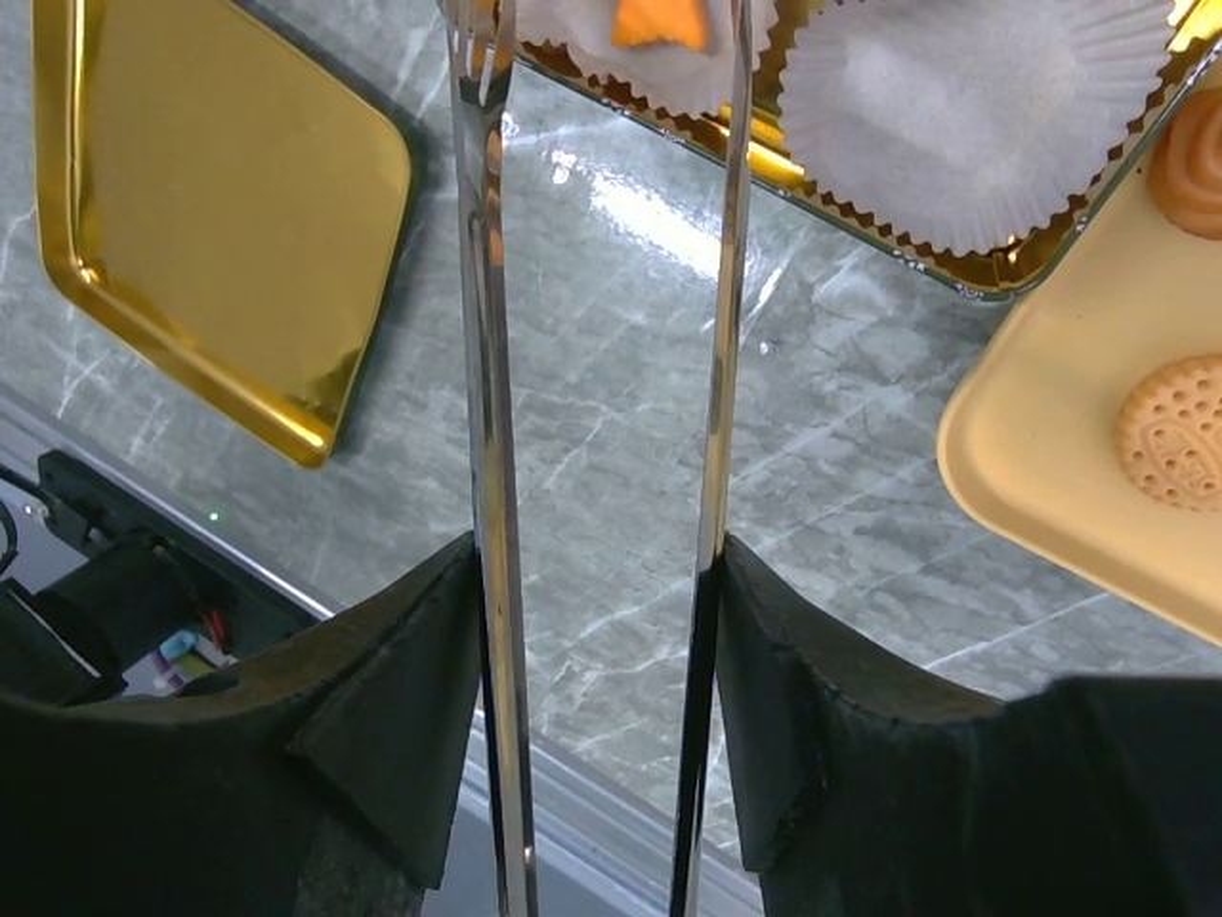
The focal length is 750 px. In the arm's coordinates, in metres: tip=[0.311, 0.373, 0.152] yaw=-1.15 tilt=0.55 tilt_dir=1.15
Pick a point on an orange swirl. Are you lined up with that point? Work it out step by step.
Orange swirl: at (1186, 172)
Spot straight below the gripper: (759, 343)
Error right in the image ≈ 0.106 m
Error up in the image ≈ 0.062 m
Image right, in the arm's axes = (cos(yaw), sin(yaw)) = (cos(-1.15), sin(-1.15)) = (0.408, -0.913)
Image up, in the arm's axes = (-sin(yaw), cos(yaw)) = (0.913, 0.408)
Move = error right * image right + error up * image up = 0.106 * (0.408, -0.913) + 0.062 * (0.913, 0.408) = (0.100, -0.071) m
New position = tip + move = (0.311, 0.373) + (0.100, -0.071) = (0.411, 0.302) m
Length of the move = sqrt(0.100^2 + (-0.071)^2) = 0.123 m
Lined up (within 0.02 m)? 0.123 >= 0.02, so no
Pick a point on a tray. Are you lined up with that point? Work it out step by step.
Tray: at (214, 224)
Spot straight below the gripper: (759, 343)
Error right in the image ≈ -0.241 m
Error up in the image ≈ 0.027 m
Image right, in the arm's axes = (cos(yaw), sin(yaw)) = (cos(-1.15), sin(-1.15)) = (0.408, -0.913)
Image up, in the arm's axes = (-sin(yaw), cos(yaw)) = (0.913, 0.408)
Move = error right * image right + error up * image up = -0.241 * (0.408, -0.913) + 0.027 * (0.913, 0.408) = (-0.074, 0.231) m
New position = tip + move = (0.311, 0.373) + (-0.074, 0.231) = (0.237, 0.604) m
Length of the move = sqrt((-0.074)^2 + 0.231^2) = 0.243 m
Lined up (within 0.02 m)? 0.243 >= 0.02, so no
